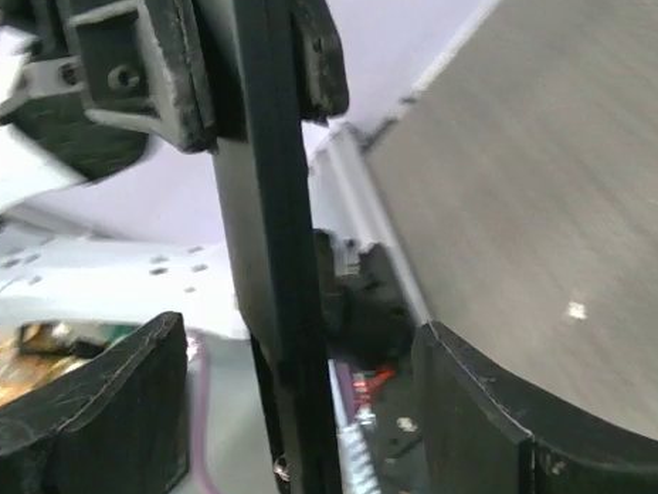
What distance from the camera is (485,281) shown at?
0.474m

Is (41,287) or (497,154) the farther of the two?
(497,154)

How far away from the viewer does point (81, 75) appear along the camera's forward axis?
0.155 meters

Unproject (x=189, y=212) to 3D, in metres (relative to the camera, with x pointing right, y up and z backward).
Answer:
(-0.178, 0.044, -0.779)

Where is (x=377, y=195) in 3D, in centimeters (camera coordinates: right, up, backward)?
(5.0, 5.3, -63.8)

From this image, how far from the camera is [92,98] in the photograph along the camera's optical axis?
152 millimetres

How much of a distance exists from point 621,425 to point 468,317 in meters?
0.146

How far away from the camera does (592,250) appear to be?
41.1cm

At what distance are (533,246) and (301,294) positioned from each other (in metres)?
0.376

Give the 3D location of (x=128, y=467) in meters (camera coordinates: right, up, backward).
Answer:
(-0.032, -0.036, -0.097)

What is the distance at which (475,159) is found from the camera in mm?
537

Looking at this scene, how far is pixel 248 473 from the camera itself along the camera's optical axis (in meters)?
0.628

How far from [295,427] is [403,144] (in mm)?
540

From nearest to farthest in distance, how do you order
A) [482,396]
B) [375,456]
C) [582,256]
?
[482,396], [582,256], [375,456]

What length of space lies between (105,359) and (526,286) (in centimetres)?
38.1

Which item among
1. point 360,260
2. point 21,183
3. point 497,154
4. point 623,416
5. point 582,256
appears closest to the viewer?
point 21,183

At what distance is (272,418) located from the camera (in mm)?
130

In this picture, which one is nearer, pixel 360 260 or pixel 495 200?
pixel 495 200

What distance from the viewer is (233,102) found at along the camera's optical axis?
0.312 feet

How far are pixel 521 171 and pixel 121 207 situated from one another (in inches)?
19.24

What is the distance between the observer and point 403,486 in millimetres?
455
